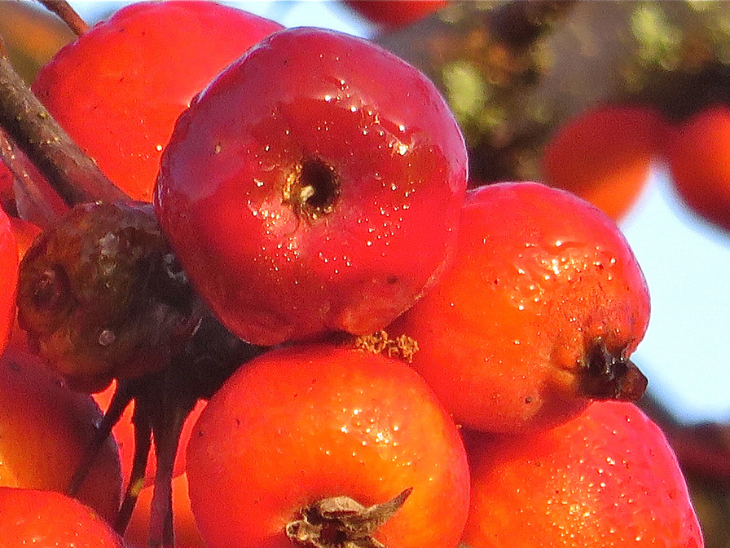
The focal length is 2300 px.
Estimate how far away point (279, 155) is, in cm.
17.9
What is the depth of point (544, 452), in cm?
19.6
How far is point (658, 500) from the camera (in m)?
0.200
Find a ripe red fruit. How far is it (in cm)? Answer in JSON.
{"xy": [314, 187], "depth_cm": 18.1}
